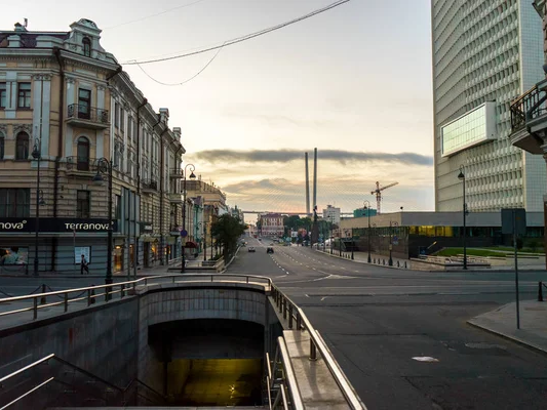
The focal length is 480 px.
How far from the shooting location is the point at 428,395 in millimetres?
8683

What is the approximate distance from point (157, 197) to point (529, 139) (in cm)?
4694

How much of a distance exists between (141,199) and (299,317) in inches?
1645

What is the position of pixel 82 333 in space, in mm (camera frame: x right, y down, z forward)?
(-5742, 3875, 14306)

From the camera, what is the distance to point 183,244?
38.2 meters

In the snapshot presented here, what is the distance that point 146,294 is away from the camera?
20.7 m

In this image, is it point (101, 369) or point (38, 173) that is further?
point (38, 173)

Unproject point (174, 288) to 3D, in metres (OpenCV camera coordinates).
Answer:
(-4.60, 3.91, 22.23)

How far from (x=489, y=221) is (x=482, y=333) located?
6098 centimetres

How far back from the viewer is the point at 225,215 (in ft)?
194

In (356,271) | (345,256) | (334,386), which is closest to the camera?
(334,386)

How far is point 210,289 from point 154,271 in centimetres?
2213

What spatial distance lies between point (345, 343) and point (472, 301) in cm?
1222

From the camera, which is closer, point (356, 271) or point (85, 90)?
point (85, 90)

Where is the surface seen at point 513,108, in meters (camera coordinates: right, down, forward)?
(8.52, -3.44, 16.90)

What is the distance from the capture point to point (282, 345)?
718cm

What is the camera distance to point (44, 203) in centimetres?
3523

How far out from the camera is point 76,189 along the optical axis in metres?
36.9

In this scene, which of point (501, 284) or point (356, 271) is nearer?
point (501, 284)

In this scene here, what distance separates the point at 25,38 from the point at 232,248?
120ft

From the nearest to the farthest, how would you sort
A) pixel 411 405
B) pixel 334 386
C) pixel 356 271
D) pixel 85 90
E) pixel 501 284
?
pixel 334 386 → pixel 411 405 → pixel 501 284 → pixel 85 90 → pixel 356 271

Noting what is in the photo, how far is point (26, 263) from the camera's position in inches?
1415

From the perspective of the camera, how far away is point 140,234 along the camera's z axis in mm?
45486
